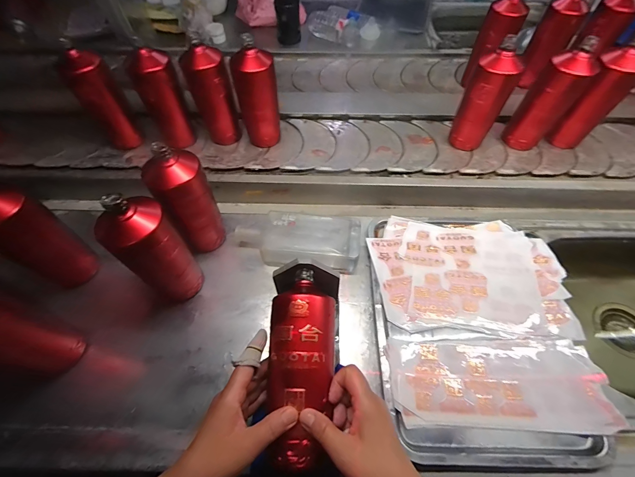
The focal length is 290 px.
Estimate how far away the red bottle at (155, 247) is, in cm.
41.6
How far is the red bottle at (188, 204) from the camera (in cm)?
47.0
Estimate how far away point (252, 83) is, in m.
0.567
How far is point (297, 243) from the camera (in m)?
0.507
